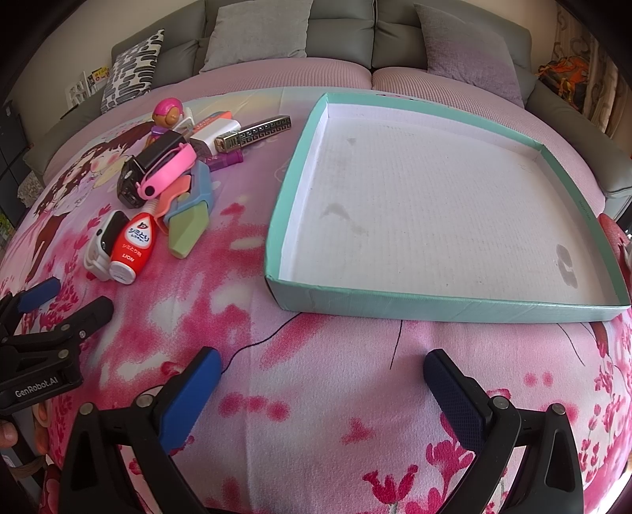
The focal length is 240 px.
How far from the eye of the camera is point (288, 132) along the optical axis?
0.702ft

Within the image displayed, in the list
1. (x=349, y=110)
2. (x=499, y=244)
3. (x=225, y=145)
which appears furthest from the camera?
(x=349, y=110)

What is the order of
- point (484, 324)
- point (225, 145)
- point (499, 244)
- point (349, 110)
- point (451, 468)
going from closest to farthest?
point (451, 468) → point (484, 324) → point (499, 244) → point (225, 145) → point (349, 110)

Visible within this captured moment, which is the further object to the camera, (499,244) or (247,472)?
(499,244)

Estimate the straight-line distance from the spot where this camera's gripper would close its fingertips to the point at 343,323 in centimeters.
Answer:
2.4

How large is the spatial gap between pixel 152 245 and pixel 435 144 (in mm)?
261

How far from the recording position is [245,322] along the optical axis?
0.114m

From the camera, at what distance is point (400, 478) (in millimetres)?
72

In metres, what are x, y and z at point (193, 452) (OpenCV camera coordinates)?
(-0.058, 0.079, 0.079)

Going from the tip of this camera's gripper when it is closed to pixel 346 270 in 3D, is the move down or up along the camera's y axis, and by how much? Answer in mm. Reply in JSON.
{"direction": "up", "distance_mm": 41}

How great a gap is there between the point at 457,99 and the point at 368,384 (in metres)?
0.568

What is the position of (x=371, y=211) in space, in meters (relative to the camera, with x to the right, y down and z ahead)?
(0.033, -0.043, 0.149)

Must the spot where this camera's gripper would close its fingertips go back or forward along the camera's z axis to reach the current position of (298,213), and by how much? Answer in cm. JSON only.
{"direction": "forward", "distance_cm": 1.9}

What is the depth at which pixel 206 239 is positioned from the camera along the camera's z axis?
140mm

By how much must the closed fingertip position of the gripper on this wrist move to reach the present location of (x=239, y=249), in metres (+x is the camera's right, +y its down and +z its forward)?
(-0.049, -0.054, 0.008)

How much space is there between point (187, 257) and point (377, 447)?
14.4cm

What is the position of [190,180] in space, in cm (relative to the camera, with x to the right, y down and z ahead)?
(-9.8, -7.5, 15.4)

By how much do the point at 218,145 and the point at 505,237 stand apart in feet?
0.824

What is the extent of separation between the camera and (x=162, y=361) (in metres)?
0.101

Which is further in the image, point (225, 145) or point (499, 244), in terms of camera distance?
point (225, 145)

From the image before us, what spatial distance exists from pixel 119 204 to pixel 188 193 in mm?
114

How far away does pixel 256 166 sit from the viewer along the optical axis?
184 millimetres

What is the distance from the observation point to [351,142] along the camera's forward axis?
194 millimetres

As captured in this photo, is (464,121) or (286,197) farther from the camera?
(464,121)

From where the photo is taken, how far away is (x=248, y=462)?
79 millimetres

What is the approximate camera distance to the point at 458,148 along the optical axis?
0.193 meters

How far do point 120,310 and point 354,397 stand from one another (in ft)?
0.479
